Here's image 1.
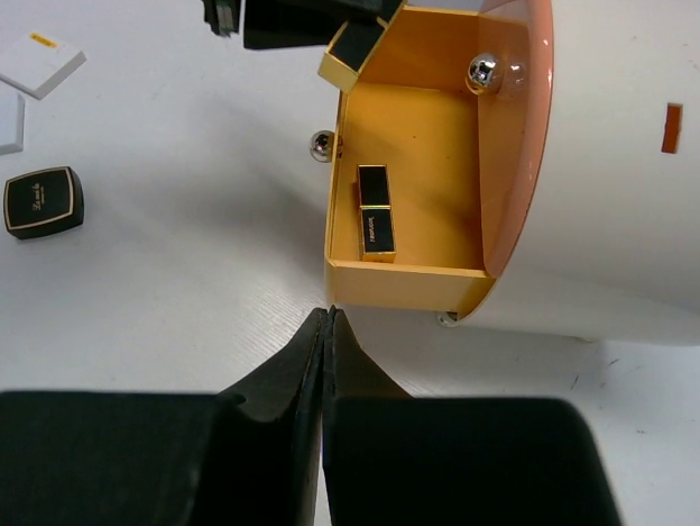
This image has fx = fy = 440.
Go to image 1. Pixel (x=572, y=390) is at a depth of 38.1cm.
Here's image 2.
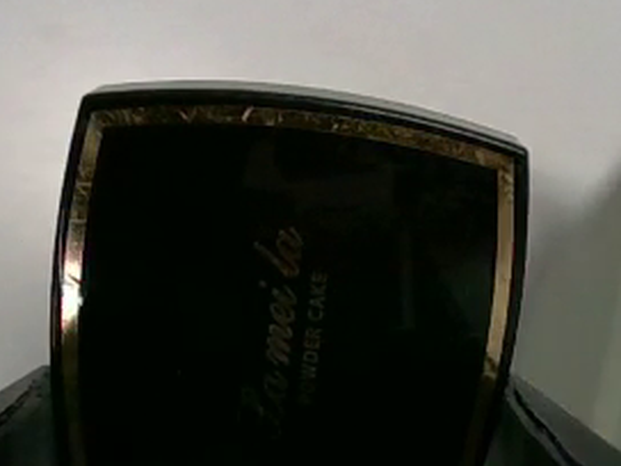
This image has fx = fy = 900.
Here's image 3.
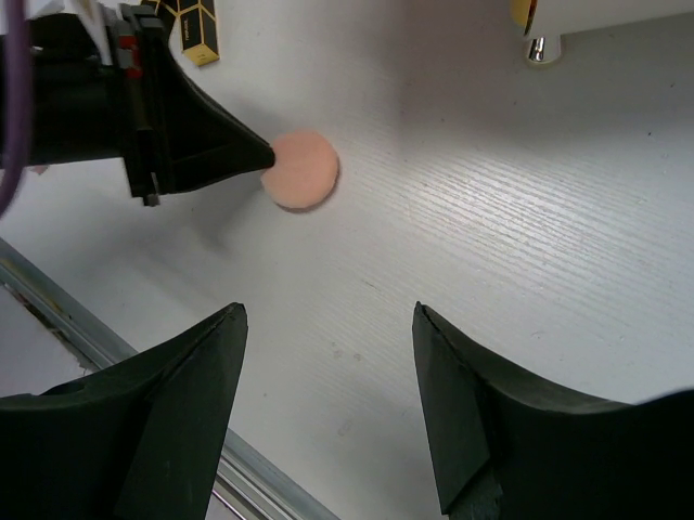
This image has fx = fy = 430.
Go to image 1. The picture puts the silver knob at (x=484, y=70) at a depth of 24.4cm.
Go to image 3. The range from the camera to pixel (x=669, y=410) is 3.7cm.
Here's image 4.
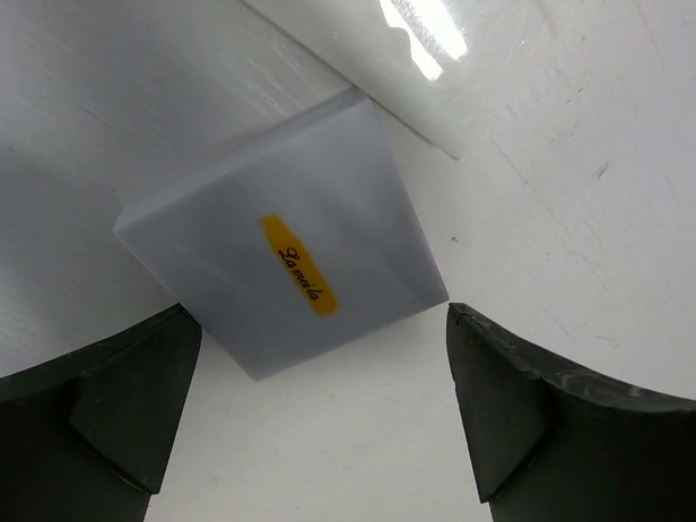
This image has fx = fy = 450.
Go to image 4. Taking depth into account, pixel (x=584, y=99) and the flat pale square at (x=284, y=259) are 9.9cm apart.
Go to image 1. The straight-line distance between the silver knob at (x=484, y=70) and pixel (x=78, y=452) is 26.2cm.
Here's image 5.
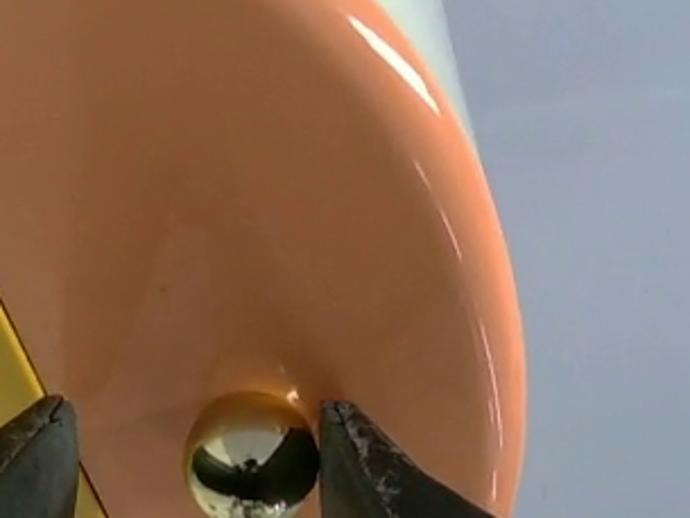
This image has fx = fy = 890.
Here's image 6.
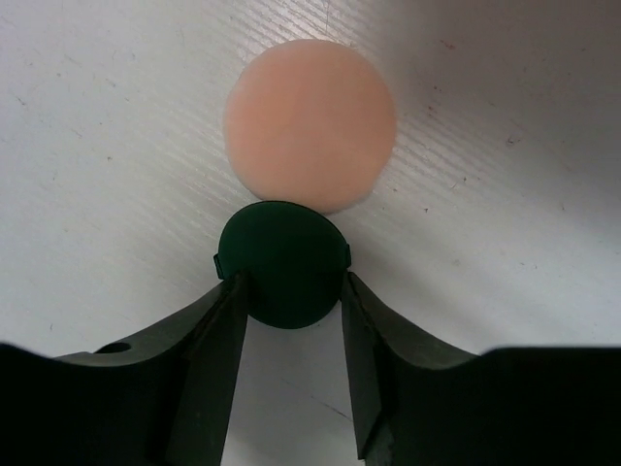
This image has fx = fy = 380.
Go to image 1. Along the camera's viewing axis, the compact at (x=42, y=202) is 42.2cm out.
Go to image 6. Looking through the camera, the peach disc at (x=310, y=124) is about 13.5cm away.
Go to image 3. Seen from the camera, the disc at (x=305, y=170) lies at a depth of 31.8cm.
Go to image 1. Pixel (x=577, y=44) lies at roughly 19.8cm from the camera.
